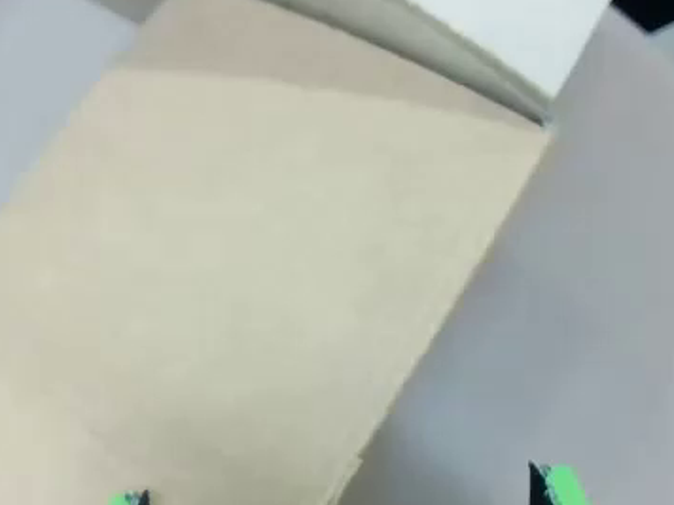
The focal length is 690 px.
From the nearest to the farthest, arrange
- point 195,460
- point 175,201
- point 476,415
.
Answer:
point 195,460 < point 175,201 < point 476,415

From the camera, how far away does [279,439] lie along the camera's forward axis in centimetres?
14.3

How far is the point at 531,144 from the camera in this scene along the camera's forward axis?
166mm

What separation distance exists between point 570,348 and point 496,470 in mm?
58

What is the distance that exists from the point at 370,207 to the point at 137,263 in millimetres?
57

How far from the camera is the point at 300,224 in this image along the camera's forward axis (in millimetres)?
162

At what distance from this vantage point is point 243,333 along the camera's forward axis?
0.152 metres

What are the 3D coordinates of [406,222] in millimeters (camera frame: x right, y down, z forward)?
(16, -7, 160)

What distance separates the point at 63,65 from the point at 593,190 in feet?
0.745

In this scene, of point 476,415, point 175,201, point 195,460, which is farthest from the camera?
point 476,415

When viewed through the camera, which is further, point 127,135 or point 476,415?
point 476,415

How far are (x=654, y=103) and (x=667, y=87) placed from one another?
0.015 meters

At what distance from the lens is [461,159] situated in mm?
165

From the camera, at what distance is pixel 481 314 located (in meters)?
0.263

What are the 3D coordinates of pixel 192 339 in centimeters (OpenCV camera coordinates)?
(-3.3, 1.9, 15.3)

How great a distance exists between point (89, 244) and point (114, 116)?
0.039m

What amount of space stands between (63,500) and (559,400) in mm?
193

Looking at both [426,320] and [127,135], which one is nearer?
[426,320]

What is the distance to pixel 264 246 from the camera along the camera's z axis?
0.525 ft

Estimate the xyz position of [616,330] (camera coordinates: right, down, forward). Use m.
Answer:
(0.117, 0.030, 0.272)

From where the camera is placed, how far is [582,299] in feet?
0.892

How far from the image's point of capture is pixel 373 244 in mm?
158

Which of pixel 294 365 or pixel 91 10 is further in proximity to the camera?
pixel 91 10
